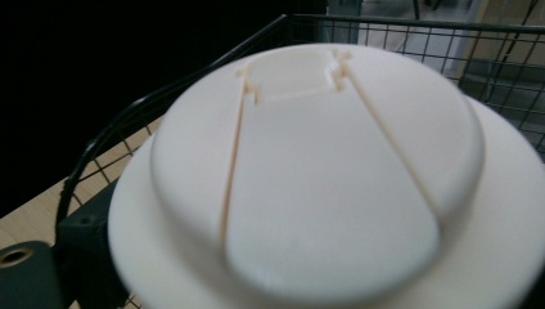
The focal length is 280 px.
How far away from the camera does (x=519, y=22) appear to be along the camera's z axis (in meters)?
1.061

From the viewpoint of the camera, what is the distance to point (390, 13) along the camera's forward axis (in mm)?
3049

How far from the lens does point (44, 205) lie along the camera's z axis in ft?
1.015

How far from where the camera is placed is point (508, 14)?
1073mm

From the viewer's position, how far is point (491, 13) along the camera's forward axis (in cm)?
110.3

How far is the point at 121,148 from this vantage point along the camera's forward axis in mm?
384
